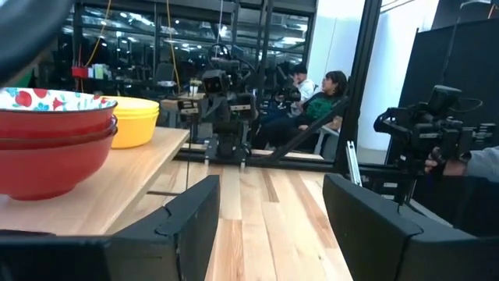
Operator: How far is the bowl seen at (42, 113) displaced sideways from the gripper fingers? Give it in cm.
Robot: Left 14.7 cm.
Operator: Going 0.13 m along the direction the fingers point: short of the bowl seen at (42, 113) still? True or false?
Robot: False.
